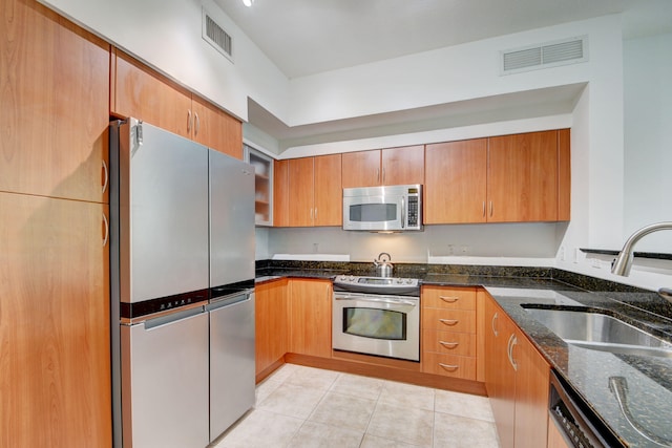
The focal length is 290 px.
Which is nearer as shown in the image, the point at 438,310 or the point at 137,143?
the point at 137,143

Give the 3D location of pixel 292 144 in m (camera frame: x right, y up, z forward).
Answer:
(-0.50, 0.92, 3.33)

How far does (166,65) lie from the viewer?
5.32 ft

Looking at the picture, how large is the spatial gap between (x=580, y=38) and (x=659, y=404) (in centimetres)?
249

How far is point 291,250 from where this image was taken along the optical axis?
355cm

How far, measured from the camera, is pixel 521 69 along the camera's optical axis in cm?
221

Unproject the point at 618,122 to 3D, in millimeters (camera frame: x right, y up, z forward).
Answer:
(1973, 710, 2020)

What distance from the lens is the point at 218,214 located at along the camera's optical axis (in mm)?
1792

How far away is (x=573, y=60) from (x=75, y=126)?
3.06 meters

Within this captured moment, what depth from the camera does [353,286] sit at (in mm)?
2641

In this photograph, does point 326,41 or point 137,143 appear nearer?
point 137,143

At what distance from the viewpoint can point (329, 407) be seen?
7.09 feet

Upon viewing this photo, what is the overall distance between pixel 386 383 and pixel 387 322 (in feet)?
1.72

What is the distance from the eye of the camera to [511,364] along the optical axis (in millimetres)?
1400

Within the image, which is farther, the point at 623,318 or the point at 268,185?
the point at 268,185

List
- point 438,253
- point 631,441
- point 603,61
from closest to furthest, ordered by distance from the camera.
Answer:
point 631,441 → point 603,61 → point 438,253

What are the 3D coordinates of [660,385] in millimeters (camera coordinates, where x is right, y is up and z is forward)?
(855, -426, 762)

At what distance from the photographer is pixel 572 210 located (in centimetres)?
234

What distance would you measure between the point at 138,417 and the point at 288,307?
5.31ft

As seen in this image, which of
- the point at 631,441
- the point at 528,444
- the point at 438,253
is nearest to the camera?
the point at 631,441

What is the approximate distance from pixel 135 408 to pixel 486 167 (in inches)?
114

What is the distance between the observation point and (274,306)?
266 cm

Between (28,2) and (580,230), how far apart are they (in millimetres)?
3351
